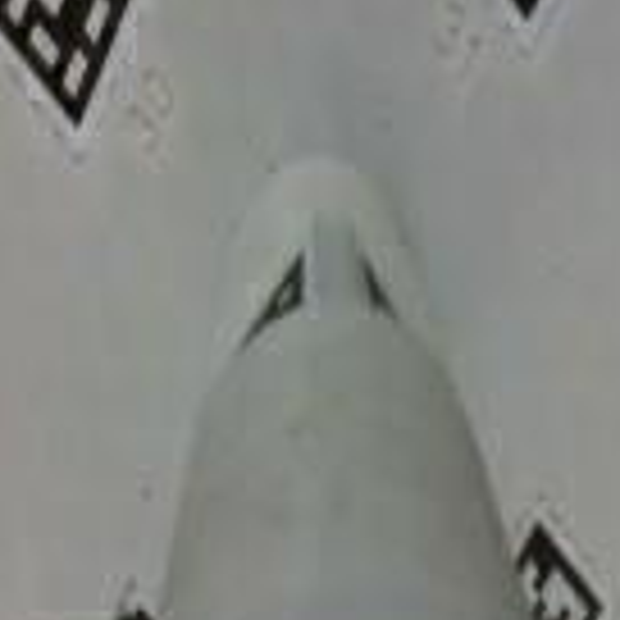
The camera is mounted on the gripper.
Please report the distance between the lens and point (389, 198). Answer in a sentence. It's roughly 0.147 meters from the lens.
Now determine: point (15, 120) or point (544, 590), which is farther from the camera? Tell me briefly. Point (544, 590), by depth.
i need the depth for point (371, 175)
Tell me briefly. Close to 0.146 meters.
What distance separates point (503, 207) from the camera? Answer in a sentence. It's about 0.148 meters away.
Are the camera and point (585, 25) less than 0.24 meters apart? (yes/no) Yes
